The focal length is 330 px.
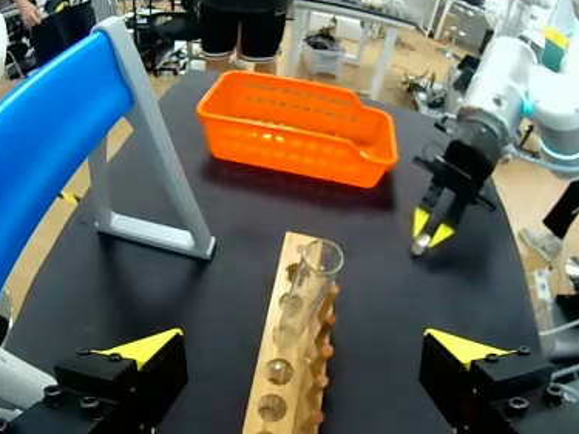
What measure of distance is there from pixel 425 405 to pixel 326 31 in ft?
8.850

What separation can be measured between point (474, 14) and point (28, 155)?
4691 mm

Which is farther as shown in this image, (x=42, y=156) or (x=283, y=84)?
(x=283, y=84)

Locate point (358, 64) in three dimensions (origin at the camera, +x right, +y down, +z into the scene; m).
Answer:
(0.609, -1.359, 2.645)

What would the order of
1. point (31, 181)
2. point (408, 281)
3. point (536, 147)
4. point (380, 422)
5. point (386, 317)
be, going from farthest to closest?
point (536, 147)
point (408, 281)
point (386, 317)
point (380, 422)
point (31, 181)

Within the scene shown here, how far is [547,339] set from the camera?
0.817 metres

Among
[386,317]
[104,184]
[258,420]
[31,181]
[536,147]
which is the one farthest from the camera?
[536,147]

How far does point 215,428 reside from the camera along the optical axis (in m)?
0.263

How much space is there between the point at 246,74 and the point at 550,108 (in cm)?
49.4

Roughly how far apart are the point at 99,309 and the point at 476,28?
15.747 ft

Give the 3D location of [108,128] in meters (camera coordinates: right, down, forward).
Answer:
(-0.132, -0.064, 0.207)

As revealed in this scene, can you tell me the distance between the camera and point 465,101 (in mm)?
409

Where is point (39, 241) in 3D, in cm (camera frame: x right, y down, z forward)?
(-115.7, 11.5, 119.0)

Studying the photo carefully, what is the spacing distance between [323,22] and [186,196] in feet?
9.978

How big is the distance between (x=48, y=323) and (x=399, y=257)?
0.457 m

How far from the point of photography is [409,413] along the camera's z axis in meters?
0.290

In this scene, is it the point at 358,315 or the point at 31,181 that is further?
the point at 358,315

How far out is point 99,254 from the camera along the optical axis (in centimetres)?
36.6

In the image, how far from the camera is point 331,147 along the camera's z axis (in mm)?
439

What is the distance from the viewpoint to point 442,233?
0.396 m

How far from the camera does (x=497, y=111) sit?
36.8 centimetres

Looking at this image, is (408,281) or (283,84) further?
(283,84)

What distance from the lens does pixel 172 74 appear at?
2271 mm
